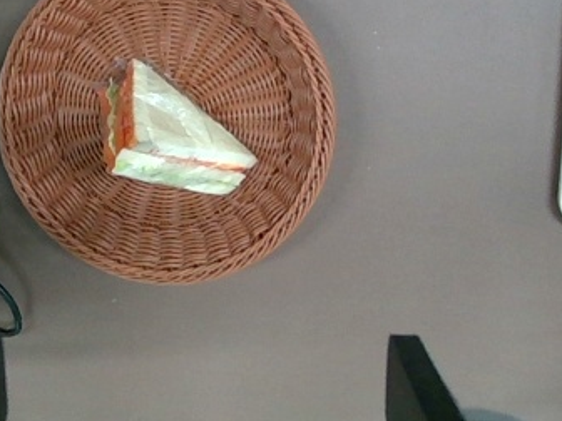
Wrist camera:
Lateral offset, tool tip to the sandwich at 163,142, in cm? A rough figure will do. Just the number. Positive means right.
-5

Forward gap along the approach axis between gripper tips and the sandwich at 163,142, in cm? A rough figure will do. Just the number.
34

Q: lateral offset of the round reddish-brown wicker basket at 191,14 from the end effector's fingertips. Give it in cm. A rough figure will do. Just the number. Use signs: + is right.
-4

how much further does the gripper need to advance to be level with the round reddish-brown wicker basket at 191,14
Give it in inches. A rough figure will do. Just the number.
17

